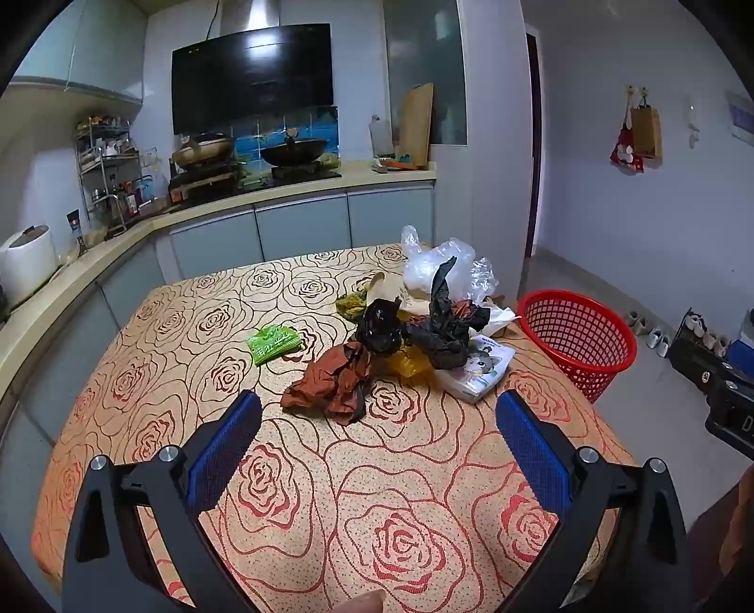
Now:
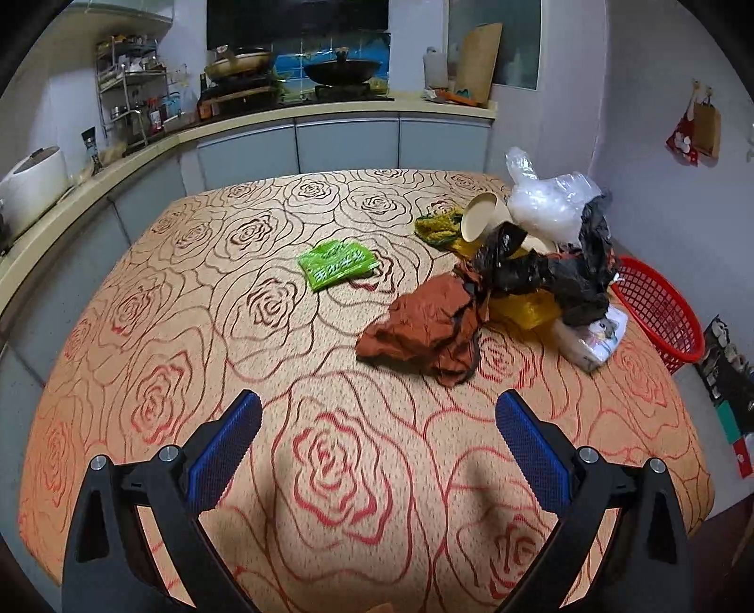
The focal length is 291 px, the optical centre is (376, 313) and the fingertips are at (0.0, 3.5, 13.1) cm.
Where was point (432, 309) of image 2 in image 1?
[321, 371]
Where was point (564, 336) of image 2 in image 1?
[443, 378]
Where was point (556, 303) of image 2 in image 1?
[425, 355]
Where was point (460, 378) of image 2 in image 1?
[351, 418]
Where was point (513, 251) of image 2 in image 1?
[394, 318]
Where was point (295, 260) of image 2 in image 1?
[245, 342]
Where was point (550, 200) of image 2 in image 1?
[432, 268]
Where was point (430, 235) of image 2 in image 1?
[346, 312]
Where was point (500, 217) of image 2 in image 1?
[386, 292]
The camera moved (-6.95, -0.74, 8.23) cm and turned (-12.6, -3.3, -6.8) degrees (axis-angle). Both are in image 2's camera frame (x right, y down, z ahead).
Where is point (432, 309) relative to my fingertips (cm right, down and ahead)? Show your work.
Same point in image 1: (321, 371)
Lens distortion: small
With the camera's turn undone = (321, 371) rotated by (12.6, 3.3, 6.8) degrees = (336, 300)
Shift in x = 336 - 432 = -96 px
Pixels from centre = 336 - 376 = -40 px
Depth = (focal length × move right - pixels from centre × move ahead) / shift = (291 × (-6.95) - (-40) × 8.23) / (-96) = (-2022.45 - (-329.2)) / (-96) = -1693.25 / (-96) = 17.6 cm
Right of the camera = (x - centre x) × depth / focal length = (432 - 376) × 17.6 / 291 = 3.4 cm
Down from the camera = (y - centre y) × depth / focal length = (309 - 313) × 17.6 / 291 = -0.2 cm
From the fingertips = (right, down, depth) - fingertips = (3.4, -0.2, 17.6) - (0.0, 3.5, 13.1) = (3.4, -3.7, 4.5) cm
Between the fingers? no
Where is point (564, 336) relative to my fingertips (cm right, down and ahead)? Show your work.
Same point in image 1: (443, 378)
Lens distortion: too large to triangulate
Depth by eye ≈ 19.1 cm
Right of the camera ≈ 14.5 cm
Down from the camera ≈ 1.8 cm
From the fingertips = (right, down, depth) - fingertips = (14.5, 1.8, 19.1) - (0.0, 3.5, 13.1) = (14.5, -1.7, 6.0) cm
Between the fingers? no
